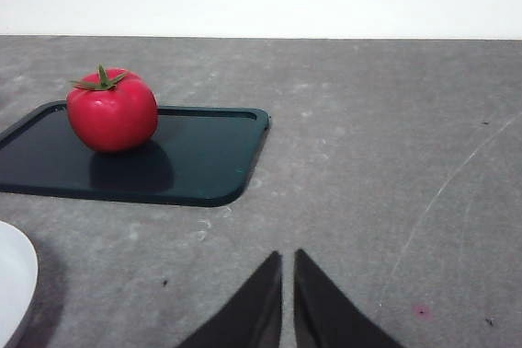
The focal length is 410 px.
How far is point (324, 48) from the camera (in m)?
0.65
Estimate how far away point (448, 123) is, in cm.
43.3
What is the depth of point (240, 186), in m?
0.34
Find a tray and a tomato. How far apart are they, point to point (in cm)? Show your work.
Tray: pixel (206, 160), depth ≈ 38.0 cm
Tomato: pixel (112, 110), depth ≈ 35.6 cm
Gap in the image plane ≈ 8.7 cm
Depth gap = 38.0 − 35.6 = 2.4 cm
Straight-line distance = √(gap in the image plane² + depth gap²) = √(8.7² + 2.4²) = 9.0 cm
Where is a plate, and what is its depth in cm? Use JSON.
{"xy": [4, 285], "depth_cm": 26.1}
